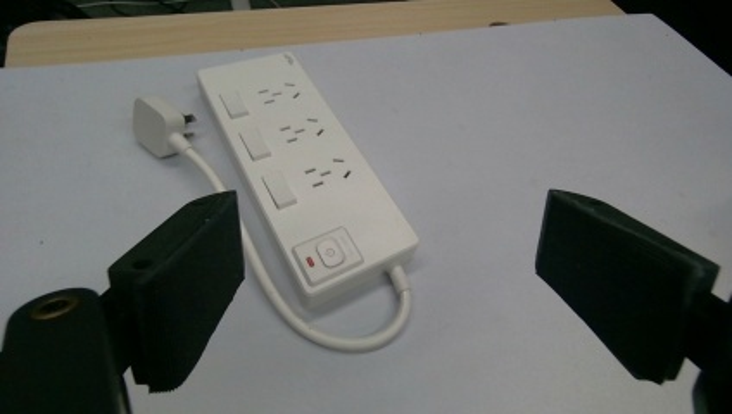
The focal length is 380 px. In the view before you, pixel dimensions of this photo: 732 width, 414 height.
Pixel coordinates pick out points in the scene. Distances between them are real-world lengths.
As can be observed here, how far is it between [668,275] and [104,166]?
321mm

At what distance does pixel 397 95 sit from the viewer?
36.2 cm

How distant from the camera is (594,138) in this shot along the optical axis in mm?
377

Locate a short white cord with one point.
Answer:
[351, 344]

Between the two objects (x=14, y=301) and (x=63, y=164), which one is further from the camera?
(x=63, y=164)

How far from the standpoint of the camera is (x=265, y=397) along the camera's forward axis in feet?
0.688

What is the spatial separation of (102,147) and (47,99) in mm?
70

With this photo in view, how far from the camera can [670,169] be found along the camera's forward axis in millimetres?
371

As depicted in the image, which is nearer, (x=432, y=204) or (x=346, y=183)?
(x=346, y=183)

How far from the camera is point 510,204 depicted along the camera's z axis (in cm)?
31.3

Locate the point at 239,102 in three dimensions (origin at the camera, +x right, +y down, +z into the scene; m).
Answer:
(-0.099, -0.081, 0.290)

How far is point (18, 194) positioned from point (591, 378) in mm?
401

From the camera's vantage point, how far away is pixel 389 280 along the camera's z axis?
25.9 cm

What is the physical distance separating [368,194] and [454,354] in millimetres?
120

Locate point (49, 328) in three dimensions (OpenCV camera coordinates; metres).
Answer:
(-0.049, 0.019, 0.057)

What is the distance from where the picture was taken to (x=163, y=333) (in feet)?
0.219

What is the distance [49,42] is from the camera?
342mm

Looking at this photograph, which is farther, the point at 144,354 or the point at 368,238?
the point at 368,238

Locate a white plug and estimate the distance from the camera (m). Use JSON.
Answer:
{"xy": [157, 126], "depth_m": 0.263}
